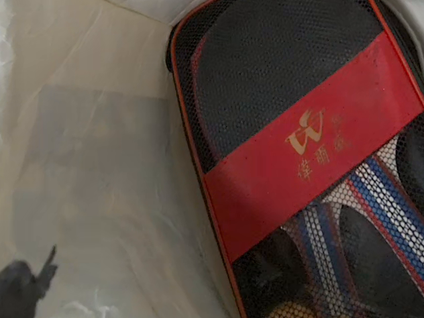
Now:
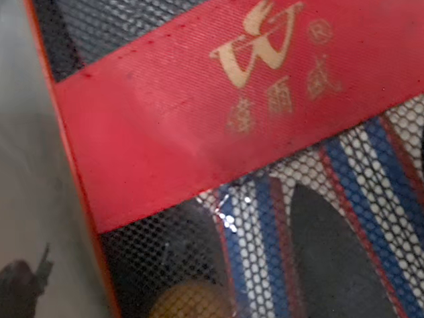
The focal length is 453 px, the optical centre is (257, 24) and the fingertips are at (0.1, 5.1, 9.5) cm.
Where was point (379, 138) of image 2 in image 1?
[375, 165]
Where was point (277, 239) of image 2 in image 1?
[334, 241]
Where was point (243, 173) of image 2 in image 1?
[309, 201]
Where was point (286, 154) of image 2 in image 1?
[330, 185]
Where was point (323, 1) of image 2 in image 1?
[334, 105]
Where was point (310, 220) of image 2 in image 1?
[350, 228]
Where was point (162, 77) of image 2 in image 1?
[261, 156]
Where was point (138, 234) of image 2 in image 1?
[255, 256]
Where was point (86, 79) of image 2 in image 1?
[223, 165]
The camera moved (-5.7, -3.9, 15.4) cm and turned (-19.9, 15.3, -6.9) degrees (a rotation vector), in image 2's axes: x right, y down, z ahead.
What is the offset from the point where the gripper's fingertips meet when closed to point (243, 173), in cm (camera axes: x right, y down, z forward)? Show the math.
Same point in image 1: (309, 201)
Lens distortion: small, but non-square pixels can throw off triangulation
Depth by eye ≈ 15.5 cm
Right of the camera ≈ -0.5 cm
Down from the camera ≈ 4.8 cm
Offset = (right, down, depth) − fingertips = (-0.5, 4.8, 15.5) − (0.1, 5.1, 9.5) = (-0.6, -0.3, 6.0) cm
Between the fingers? no
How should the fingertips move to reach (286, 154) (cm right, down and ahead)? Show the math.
Same point in image 1: (330, 185)
Lens distortion: small, but non-square pixels can throw off triangulation
Depth by eye ≈ 15.1 cm
Right of the camera ≈ 1.0 cm
Down from the camera ≈ 4.1 cm
Offset = (right, down, depth) − fingertips = (1.0, 4.1, 15.1) − (0.1, 5.1, 9.5) = (0.9, -1.0, 5.6) cm
Between the fingers? no
